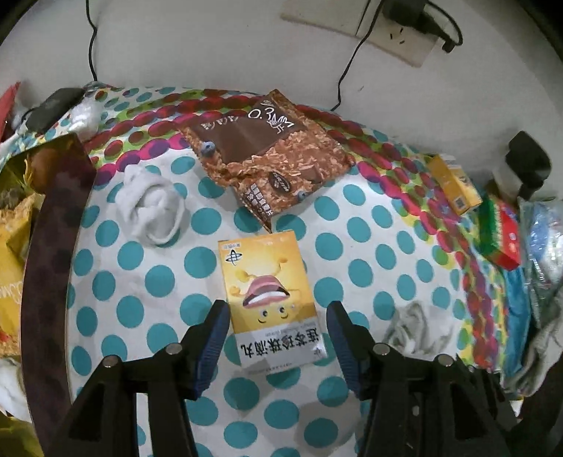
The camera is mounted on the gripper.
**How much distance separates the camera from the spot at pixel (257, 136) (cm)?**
The depth is 17.1 cm.

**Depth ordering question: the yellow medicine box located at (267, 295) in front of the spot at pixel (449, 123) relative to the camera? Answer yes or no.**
yes

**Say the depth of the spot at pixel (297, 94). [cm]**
I'd estimate 26.2 cm.

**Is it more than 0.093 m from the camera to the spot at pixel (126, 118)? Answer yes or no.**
yes

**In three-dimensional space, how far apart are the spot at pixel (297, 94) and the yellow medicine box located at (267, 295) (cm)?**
Close to 25.8 cm.

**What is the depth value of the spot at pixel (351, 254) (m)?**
Approximately 0.182 m.

